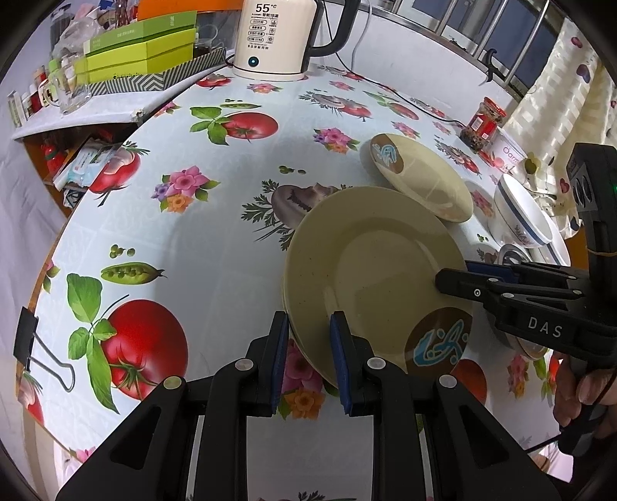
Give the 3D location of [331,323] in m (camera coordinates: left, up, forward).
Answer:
(-0.012, -0.031, 0.111)

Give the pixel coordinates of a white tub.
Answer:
[511,152]

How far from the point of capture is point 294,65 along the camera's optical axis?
12.75 inches

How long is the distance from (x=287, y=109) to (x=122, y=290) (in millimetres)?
291

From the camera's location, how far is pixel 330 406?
4.97 inches

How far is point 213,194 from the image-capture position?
183 mm

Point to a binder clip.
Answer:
(26, 337)

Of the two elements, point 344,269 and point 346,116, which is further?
point 346,116

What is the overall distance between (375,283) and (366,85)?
1.699 ft

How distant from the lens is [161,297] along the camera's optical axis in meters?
0.135

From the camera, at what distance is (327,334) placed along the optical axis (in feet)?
0.404

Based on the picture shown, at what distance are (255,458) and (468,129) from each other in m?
0.650

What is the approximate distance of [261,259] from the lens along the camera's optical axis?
16.5 cm

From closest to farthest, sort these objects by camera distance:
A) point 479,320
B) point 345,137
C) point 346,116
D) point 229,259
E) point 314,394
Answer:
point 314,394
point 229,259
point 479,320
point 345,137
point 346,116

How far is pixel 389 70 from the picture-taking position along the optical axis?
0.505m

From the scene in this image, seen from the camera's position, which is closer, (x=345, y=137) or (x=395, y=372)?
(x=395, y=372)

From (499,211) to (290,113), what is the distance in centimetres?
30.1

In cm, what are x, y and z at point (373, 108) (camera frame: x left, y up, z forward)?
(-12.0, 27.2, 35.4)

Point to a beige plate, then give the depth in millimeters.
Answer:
[370, 270], 156 millimeters

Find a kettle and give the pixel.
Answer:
[278, 39]

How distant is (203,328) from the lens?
134 millimetres
